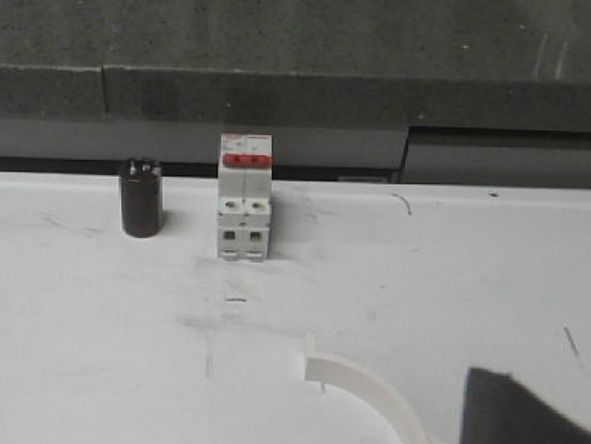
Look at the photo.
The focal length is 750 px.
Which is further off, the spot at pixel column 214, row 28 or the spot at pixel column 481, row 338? The spot at pixel column 214, row 28.
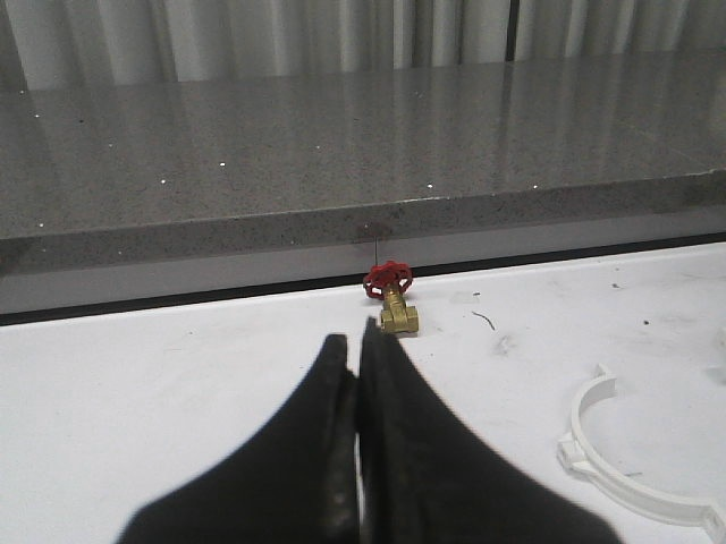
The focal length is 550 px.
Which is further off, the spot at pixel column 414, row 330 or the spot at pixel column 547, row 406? The spot at pixel column 414, row 330.
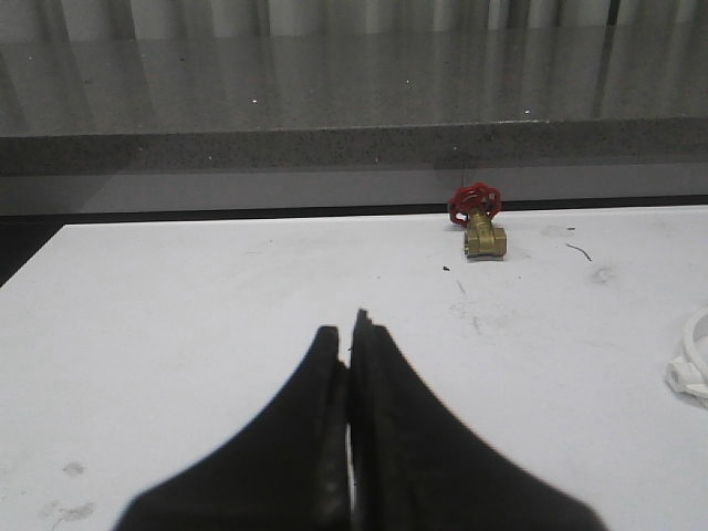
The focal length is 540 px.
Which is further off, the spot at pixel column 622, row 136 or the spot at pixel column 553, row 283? The spot at pixel column 622, row 136.
